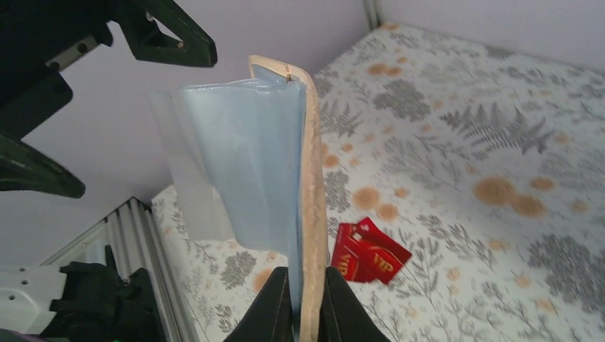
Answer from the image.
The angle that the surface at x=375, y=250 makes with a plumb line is 89°.
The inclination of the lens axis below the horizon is 46°.
